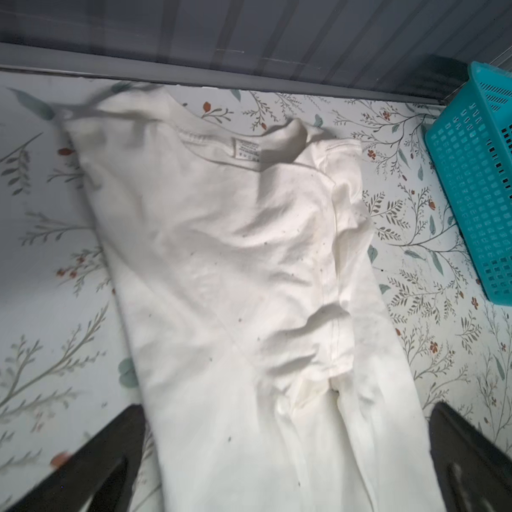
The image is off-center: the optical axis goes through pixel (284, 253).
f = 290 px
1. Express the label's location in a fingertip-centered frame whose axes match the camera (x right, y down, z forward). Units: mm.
[-38, -153, 197]
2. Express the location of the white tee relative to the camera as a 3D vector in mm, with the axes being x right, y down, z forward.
[-47, 15, 247]
